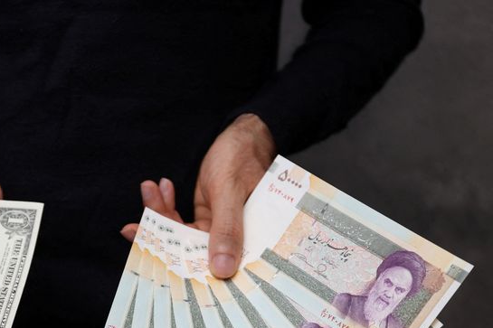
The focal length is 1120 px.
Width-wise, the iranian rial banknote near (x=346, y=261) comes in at 0.086 metres.
